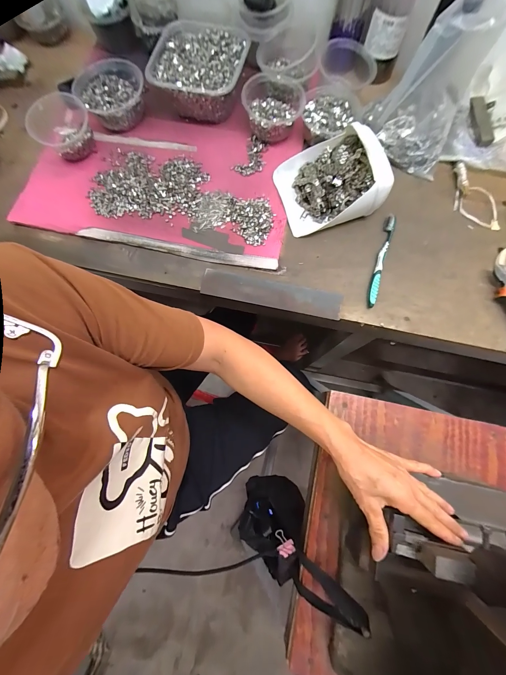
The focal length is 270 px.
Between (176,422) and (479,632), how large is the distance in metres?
0.42

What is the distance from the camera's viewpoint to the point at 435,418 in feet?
1.49

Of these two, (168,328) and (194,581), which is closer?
(168,328)

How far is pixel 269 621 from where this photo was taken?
0.90m

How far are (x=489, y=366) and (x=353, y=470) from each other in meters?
1.12

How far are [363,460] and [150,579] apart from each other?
3.572 ft

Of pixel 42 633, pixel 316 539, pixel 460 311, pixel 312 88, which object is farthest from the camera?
pixel 312 88

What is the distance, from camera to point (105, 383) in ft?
0.85

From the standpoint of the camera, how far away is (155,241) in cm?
48.9

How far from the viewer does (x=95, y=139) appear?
1.797 feet

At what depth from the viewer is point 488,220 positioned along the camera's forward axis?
497 millimetres

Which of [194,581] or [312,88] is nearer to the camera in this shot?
[312,88]

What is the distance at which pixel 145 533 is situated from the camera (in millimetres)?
283

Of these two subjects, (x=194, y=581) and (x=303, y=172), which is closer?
(x=303, y=172)

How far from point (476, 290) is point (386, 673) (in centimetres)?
57.0

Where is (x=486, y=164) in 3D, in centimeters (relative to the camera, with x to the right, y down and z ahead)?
(45.2, -33.5, 51.4)

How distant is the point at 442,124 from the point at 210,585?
1460 millimetres

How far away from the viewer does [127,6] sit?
545 millimetres

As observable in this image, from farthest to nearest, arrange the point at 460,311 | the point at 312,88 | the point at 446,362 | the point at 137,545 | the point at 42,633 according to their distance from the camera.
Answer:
the point at 446,362, the point at 312,88, the point at 460,311, the point at 137,545, the point at 42,633

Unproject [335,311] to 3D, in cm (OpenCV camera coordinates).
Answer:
(14.3, -4.5, 45.7)

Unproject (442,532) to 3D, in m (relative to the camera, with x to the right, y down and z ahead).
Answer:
(0.218, 0.225, 0.307)

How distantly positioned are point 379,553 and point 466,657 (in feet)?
0.38

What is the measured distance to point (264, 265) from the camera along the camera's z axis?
0.48 m
